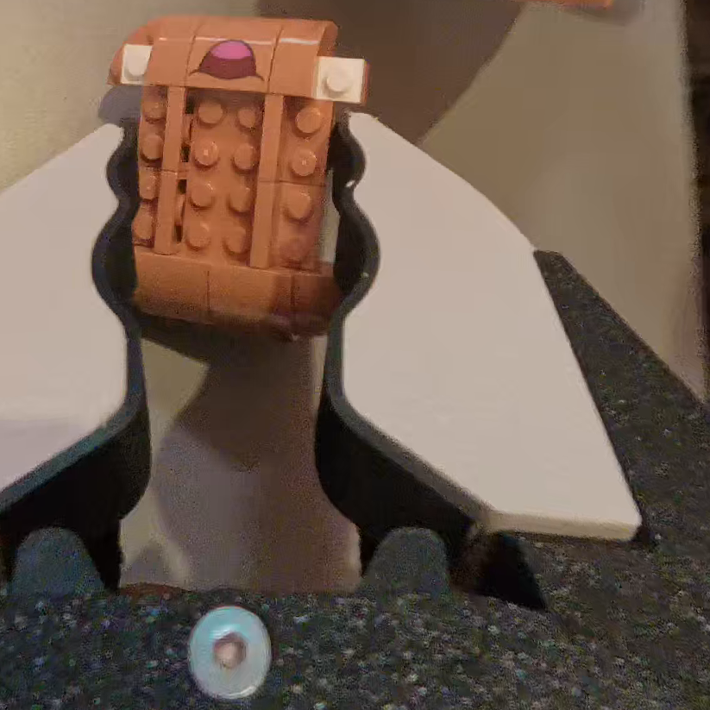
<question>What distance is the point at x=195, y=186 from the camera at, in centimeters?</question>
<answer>12.3 centimeters</answer>
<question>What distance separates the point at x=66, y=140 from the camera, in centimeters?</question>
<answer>14.4 centimeters</answer>
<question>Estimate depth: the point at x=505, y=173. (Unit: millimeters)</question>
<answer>213 millimeters</answer>
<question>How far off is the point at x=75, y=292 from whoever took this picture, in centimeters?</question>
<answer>8.3 centimeters</answer>
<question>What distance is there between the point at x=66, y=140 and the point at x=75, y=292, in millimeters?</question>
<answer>80 millimeters</answer>
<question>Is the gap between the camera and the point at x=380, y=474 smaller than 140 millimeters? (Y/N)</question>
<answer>Y</answer>
